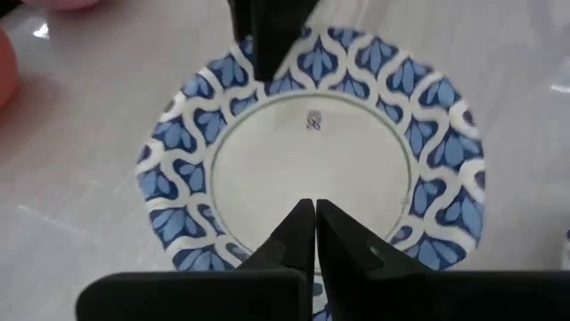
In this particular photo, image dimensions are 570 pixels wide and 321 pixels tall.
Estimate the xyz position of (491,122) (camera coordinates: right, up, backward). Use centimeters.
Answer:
(16.9, 3.4, -23.7)

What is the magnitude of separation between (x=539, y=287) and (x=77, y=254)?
0.727 feet

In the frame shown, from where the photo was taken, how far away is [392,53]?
7.15 inches

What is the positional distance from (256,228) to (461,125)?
134mm

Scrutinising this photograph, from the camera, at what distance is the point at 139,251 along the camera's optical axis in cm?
18.3

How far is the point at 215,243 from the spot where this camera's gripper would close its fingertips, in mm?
86

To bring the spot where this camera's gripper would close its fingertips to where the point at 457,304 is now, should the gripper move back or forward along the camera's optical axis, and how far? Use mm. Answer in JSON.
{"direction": "back", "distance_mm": 74}

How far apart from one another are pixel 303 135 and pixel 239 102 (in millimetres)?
53

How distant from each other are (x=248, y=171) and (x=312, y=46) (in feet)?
0.320

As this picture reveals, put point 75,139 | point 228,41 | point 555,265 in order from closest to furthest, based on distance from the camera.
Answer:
point 555,265 → point 75,139 → point 228,41

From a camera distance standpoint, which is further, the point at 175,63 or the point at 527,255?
the point at 175,63

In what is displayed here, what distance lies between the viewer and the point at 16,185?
20.2cm

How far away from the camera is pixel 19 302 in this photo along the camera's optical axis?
6.46 inches

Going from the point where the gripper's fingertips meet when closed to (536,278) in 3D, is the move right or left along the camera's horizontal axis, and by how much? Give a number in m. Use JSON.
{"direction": "right", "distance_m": 0.020}

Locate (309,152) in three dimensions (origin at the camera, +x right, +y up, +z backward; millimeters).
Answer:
(15, 8, -206)

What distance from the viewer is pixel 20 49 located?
0.912ft

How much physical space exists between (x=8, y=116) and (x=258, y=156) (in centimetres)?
21.4

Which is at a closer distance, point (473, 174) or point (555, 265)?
point (473, 174)

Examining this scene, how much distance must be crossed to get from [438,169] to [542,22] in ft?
0.905

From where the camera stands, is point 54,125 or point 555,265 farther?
point 54,125

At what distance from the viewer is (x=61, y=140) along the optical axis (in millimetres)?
223

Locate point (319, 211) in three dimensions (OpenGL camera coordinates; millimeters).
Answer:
(10, -16, -94)

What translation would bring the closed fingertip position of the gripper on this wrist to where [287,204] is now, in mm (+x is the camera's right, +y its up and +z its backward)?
(-11, -8, -84)

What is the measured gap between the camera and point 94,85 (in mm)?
254

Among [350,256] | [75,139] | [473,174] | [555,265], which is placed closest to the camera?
[350,256]

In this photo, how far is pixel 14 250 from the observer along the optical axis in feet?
0.588

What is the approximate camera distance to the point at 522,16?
30.3 cm
